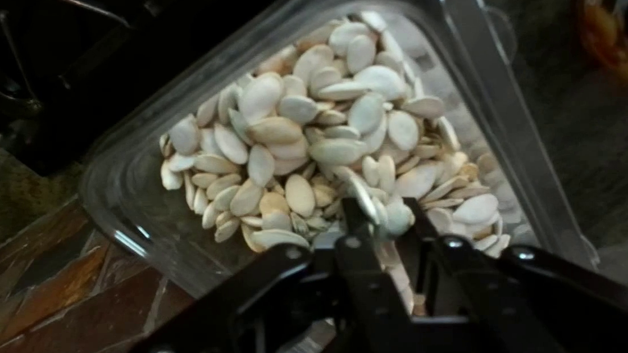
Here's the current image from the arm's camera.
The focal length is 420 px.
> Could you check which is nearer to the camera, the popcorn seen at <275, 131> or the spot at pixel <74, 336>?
the popcorn seen at <275, 131>
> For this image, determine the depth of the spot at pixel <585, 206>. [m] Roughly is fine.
0.24 metres
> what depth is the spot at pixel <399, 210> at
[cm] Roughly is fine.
16 centimetres
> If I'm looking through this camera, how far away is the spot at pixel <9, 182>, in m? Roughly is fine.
0.44 metres
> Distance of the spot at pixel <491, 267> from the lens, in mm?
121 millimetres
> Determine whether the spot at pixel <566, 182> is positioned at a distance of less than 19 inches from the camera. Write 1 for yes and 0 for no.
1
